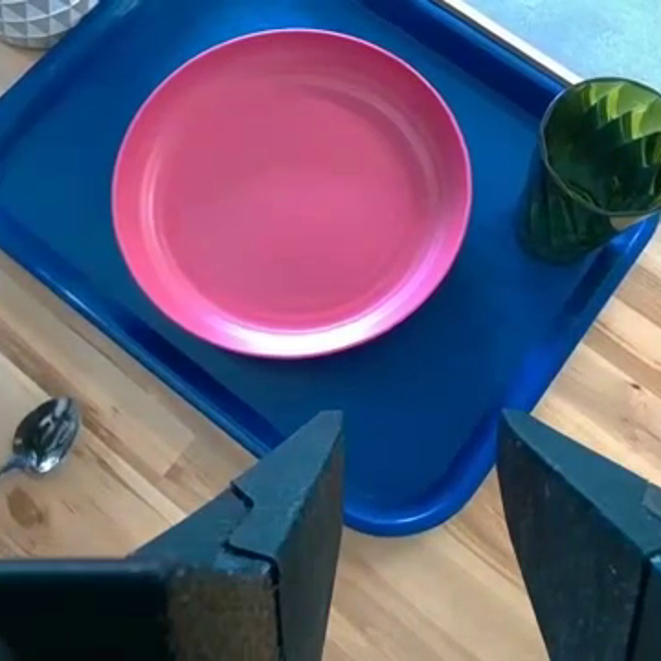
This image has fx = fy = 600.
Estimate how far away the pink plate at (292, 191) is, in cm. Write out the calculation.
True size ≈ 25.0 cm
Opposite edges: (114, 193), (470, 193)
Size in the image = 470 − 114 = 356 px
Distance = focal length × true size ÷ size in the image = 600 × 25.0 ÷ 356 = 42.1 cm
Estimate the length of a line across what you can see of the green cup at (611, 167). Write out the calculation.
True size ≈ 10.0 cm
Opposite edges: (594, 248), (630, 81)
Size in the image = √((630 − 594)² + (248 − 81)²) = 171 px
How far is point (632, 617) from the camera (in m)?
0.063
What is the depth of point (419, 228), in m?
0.439
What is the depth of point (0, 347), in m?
0.429
